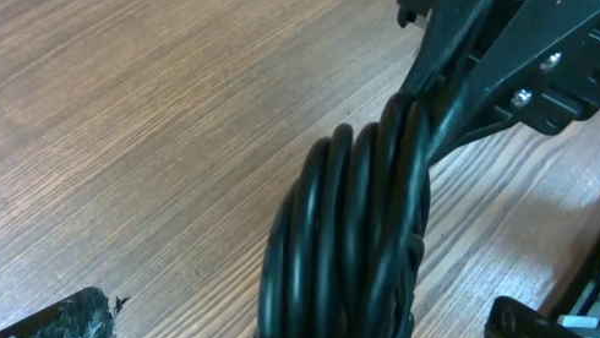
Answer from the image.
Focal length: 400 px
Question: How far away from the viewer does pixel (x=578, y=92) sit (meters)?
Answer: about 0.160 meters

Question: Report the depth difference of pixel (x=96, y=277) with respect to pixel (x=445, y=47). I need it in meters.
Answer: about 0.157 meters

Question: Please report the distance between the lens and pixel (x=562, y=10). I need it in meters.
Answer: about 0.124 meters

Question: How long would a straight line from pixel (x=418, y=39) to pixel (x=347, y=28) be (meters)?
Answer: about 0.077 meters

